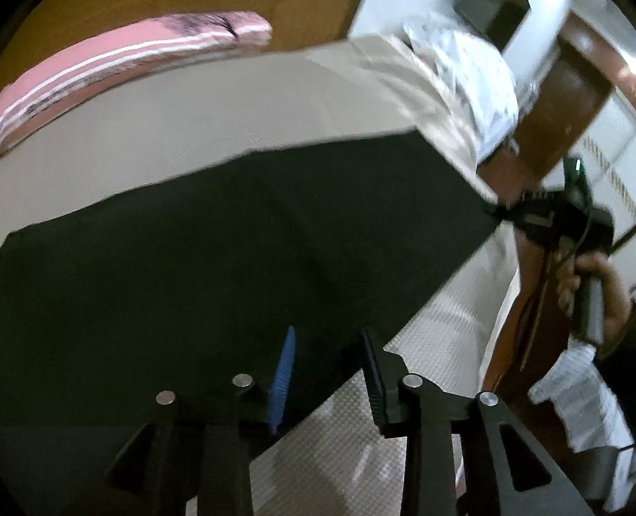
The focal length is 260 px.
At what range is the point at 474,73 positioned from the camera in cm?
63.8

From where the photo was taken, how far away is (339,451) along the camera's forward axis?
0.122 m

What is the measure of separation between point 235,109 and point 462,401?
34.8cm

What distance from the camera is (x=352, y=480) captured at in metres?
0.113

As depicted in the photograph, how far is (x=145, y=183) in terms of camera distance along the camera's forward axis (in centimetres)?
18.4

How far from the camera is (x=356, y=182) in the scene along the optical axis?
0.246 meters

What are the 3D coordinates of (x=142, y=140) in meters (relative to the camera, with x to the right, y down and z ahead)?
(-0.189, -0.127, 0.209)

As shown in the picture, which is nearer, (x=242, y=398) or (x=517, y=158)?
(x=242, y=398)

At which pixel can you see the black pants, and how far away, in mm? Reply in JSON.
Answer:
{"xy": [224, 249], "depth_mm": 170}

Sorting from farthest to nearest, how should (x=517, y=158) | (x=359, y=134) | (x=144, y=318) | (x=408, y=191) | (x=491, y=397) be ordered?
(x=517, y=158) → (x=359, y=134) → (x=408, y=191) → (x=144, y=318) → (x=491, y=397)

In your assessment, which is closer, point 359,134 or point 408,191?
point 408,191

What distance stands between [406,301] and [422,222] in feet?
0.312

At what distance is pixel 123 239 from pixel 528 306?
1493mm

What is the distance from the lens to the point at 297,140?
0.264 meters

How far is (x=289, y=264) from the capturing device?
0.178 metres

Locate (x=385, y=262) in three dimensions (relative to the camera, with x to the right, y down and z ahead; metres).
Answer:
(0.054, 0.003, 0.202)

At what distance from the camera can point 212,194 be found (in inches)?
7.52

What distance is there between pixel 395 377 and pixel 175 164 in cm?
23.9
